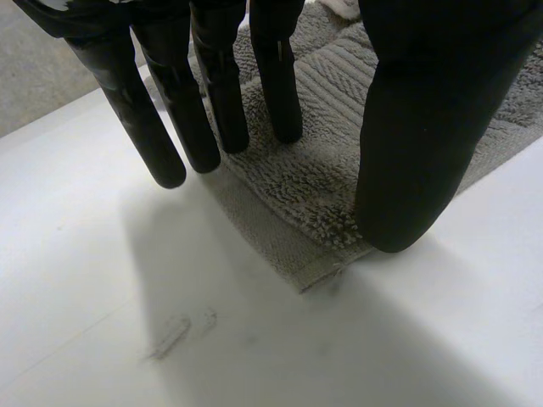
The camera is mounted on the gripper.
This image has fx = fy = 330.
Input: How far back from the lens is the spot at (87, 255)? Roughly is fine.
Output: 16 cm
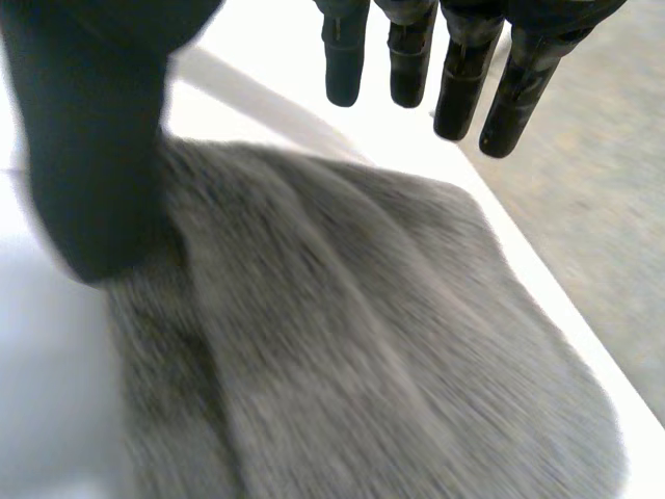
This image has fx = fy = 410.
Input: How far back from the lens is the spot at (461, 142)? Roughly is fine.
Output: 82 cm
